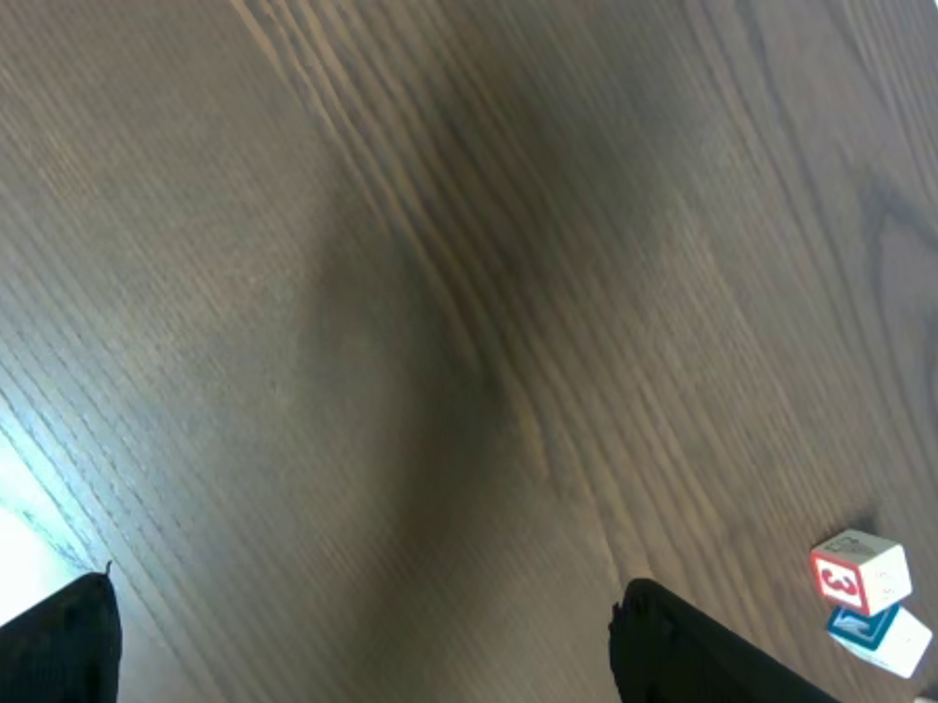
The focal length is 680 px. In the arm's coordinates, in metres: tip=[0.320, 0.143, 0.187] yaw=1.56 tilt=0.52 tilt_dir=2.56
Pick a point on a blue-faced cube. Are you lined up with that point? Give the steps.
Blue-faced cube: pixel (887, 639)
Where the gripper would land: (226, 440)
Gap right in the picture ≈ 0.340 m
Gap up in the picture ≈ -0.111 m
Picture right, in the arm's axes = (cos(yaw), sin(yaw)) = (cos(1.56), sin(1.56)) = (0.011, 1.000)
Picture up, in the arm's axes = (-sin(yaw), cos(yaw)) = (-1.000, 0.011)
Move = gap right × picture right + gap up × picture up = 0.340 × (0.011, 1.000) + (-0.111) × (-1.000, 0.011) = (0.115, 0.339) m
Target = tip + move = (0.320, 0.143) + (0.115, 0.339) = (0.435, 0.482) m
Length of the move = √(0.115² + 0.339²) = 0.358 m
Lined up (within 0.02 m)? 0.358 ≥ 0.02, so no
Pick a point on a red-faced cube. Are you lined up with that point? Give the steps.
Red-faced cube: pixel (858, 560)
Where the gripper would land: (226, 440)
Gap right in the picture ≈ 0.325 m
Gap up in the picture ≈ -0.069 m
Picture right, in the arm's axes = (cos(yaw), sin(yaw)) = (cos(1.56), sin(1.56)) = (0.011, 1.000)
Picture up, in the arm's axes = (-sin(yaw), cos(yaw)) = (-1.000, 0.011)
Move = gap right × picture right + gap up × picture up = 0.325 × (0.011, 1.000) + (-0.069) × (-1.000, 0.011) = (0.073, 0.324) m
Target = tip + move = (0.320, 0.143) + (0.073, 0.324) = (0.393, 0.467) m
Length of the move = √(0.073² + 0.324²) = 0.332 m
Lined up (within 0.02 m)? 0.332 ≥ 0.02, so no
